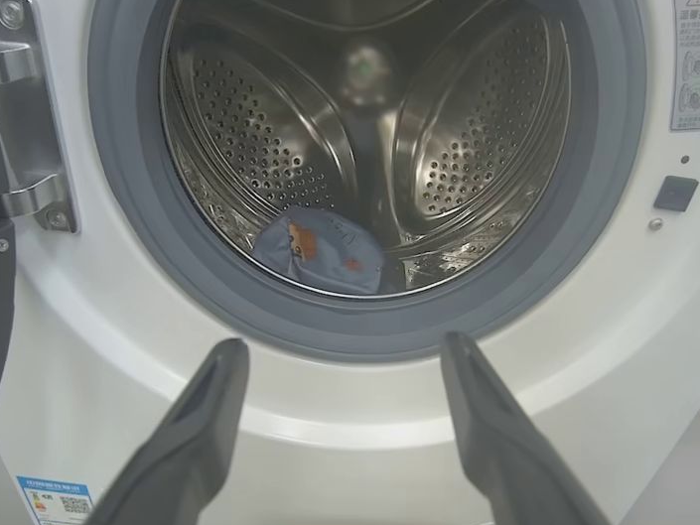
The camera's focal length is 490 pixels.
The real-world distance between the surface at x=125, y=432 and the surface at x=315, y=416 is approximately 15.4 cm.
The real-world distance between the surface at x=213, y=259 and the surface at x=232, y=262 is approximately 2.8 cm.
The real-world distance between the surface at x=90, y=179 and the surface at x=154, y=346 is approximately 13.5 cm.
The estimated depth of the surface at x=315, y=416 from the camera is 40.6 cm.
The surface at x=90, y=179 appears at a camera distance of 30.7 cm.
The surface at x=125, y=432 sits 39.6 cm from the camera.
